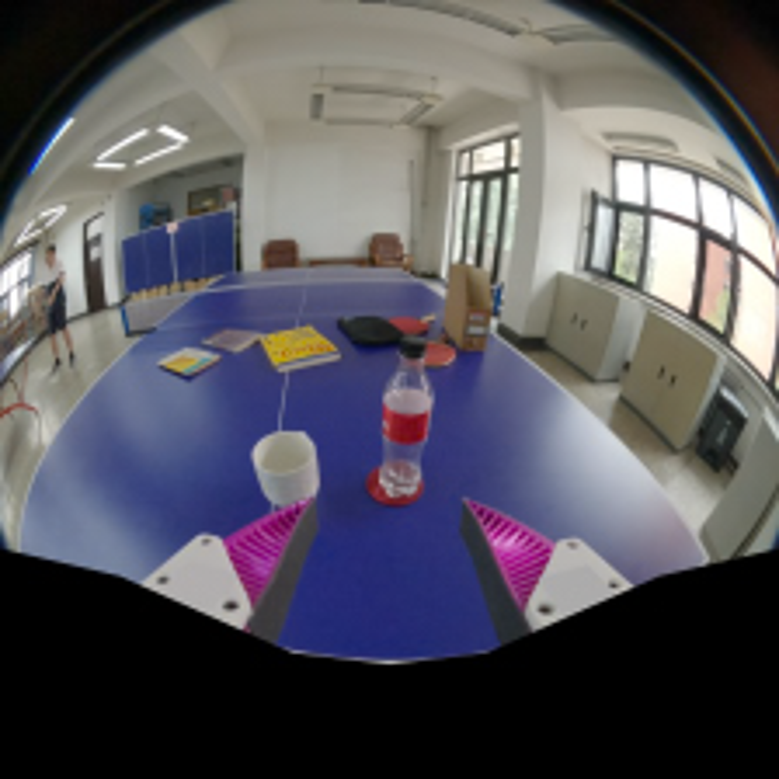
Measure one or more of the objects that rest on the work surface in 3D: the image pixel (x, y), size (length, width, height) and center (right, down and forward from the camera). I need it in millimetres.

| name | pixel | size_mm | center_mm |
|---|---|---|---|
| white cup | [269, 460] | [95, 94, 89] | [-149, 124, 413] |

